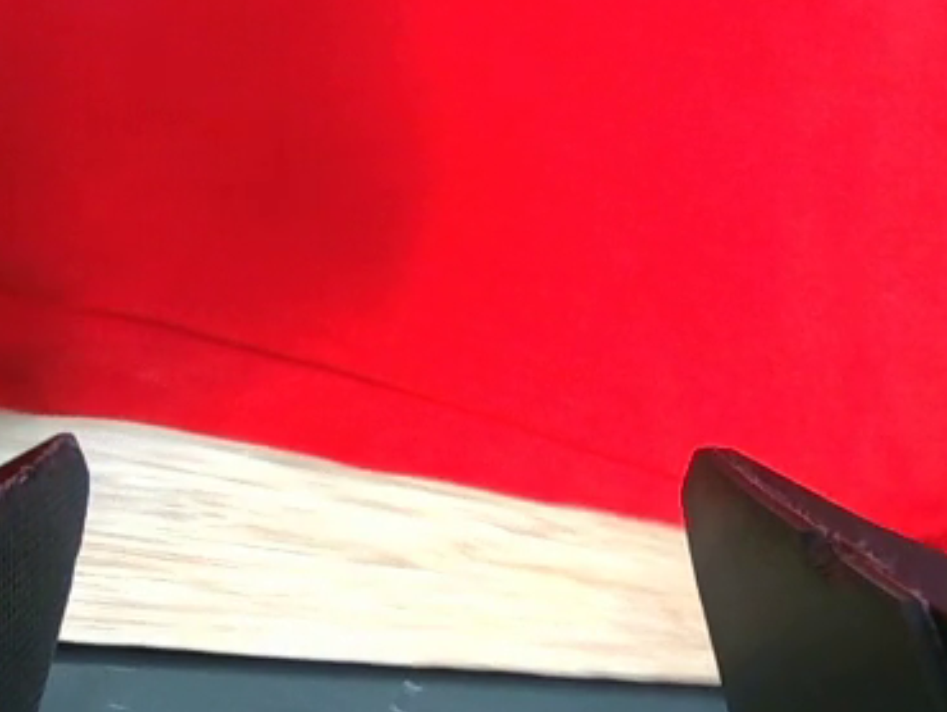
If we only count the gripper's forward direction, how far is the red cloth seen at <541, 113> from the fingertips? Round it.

7 cm

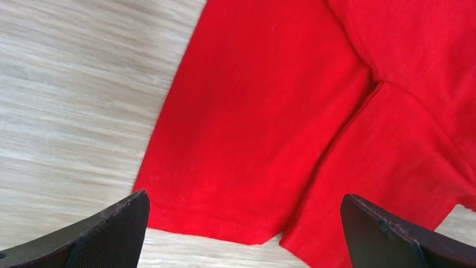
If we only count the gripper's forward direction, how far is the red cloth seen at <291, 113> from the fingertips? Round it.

10 cm

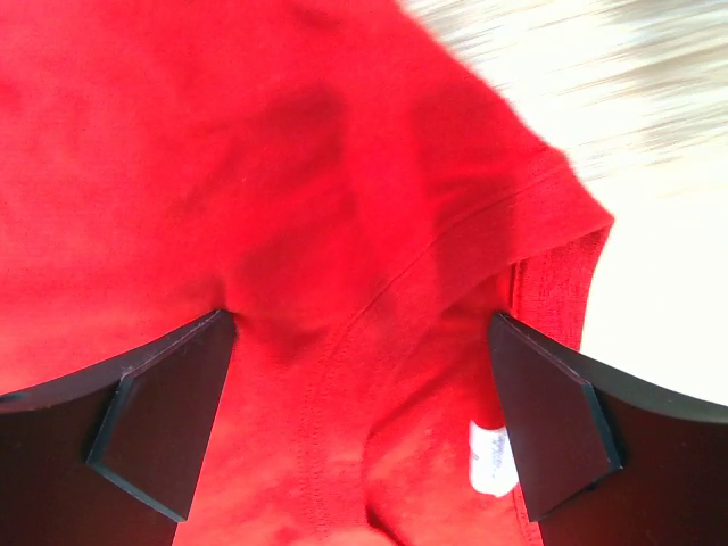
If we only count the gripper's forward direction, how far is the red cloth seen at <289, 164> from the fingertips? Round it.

3 cm

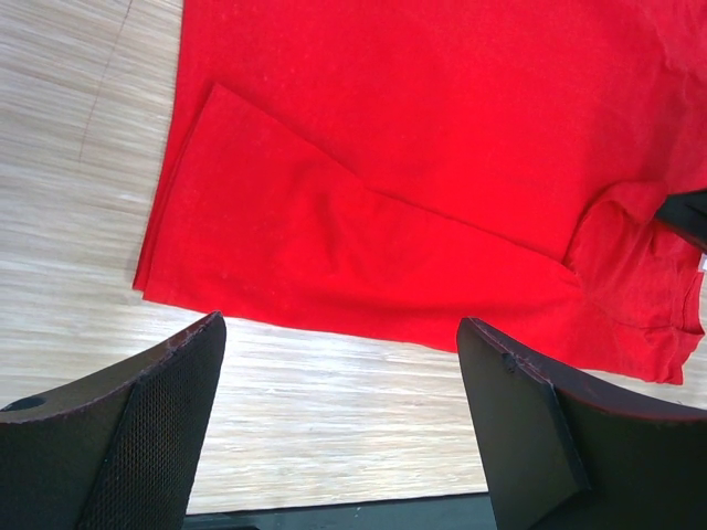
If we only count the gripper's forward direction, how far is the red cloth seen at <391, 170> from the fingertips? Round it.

19 cm

